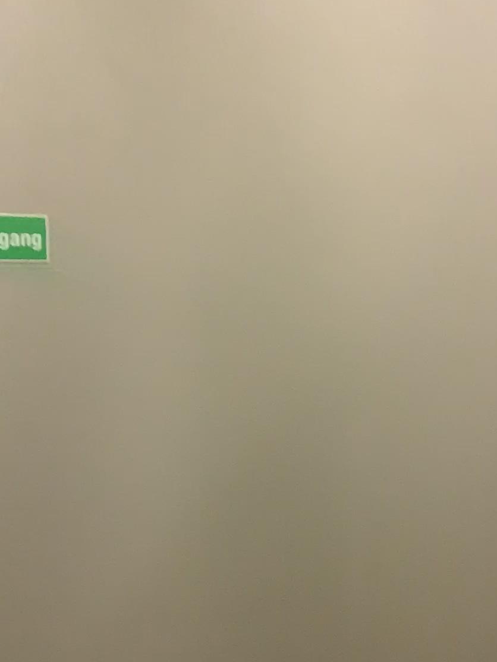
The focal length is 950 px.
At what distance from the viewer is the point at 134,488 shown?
2656 mm

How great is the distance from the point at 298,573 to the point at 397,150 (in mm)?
1289

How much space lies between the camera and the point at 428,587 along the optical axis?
2903 millimetres

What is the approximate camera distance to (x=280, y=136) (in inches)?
106

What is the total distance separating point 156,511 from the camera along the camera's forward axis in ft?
8.83

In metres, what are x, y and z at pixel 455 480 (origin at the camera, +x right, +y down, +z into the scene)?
(0.63, 0.46, 2.87)

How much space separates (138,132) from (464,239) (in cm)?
99

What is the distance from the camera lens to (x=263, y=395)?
2.76m

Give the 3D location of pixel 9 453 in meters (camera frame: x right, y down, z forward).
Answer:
(-0.62, 0.32, 2.48)

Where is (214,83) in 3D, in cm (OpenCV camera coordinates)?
(-9, -67, 262)

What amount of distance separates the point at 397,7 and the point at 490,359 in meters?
1.05

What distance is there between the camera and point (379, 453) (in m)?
2.84

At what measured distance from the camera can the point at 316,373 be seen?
9.14 feet

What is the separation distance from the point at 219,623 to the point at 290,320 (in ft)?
3.04

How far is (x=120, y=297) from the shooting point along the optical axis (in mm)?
2585

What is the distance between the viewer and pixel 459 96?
9.00 ft
